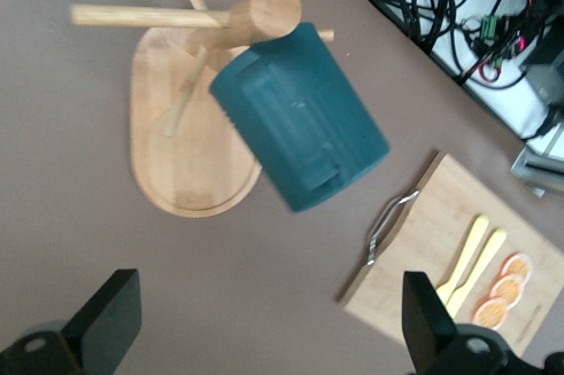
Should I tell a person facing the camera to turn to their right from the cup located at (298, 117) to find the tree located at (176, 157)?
yes
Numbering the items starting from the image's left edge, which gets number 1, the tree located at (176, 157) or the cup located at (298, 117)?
the tree
